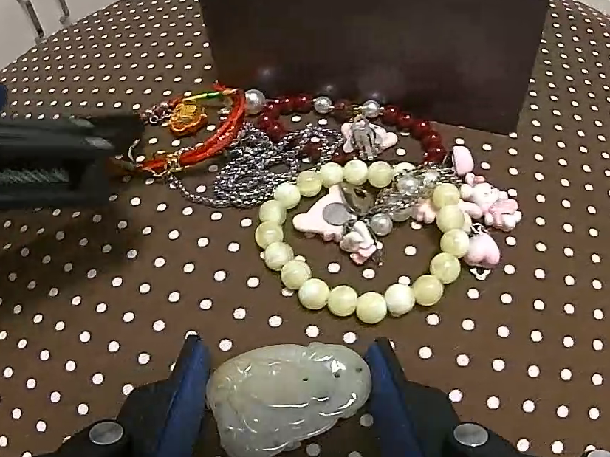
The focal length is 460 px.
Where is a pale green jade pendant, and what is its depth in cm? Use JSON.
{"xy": [287, 399], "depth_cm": 11.2}
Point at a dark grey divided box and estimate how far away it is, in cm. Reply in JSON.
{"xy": [376, 13], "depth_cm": 15.5}
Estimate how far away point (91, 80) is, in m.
0.238
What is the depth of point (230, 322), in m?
0.143
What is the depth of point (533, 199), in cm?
16.0
